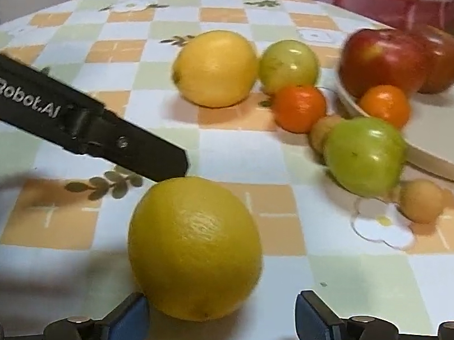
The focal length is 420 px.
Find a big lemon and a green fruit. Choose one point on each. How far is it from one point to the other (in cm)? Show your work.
Big lemon: at (196, 253), depth ≈ 12.8 cm
Green fruit: at (364, 152), depth ≈ 21.6 cm
Gap in the image plane ≈ 9.5 cm
Depth gap = 21.6 − 12.8 = 8.8 cm
Total distance = √(gap in the image plane² + depth gap²) = √(9.5² + 8.8²) = 12.9 cm
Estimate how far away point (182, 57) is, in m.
0.276
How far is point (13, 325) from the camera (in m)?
0.169
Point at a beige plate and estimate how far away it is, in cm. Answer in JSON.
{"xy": [452, 142], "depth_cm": 28.2}
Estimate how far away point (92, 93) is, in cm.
32.0
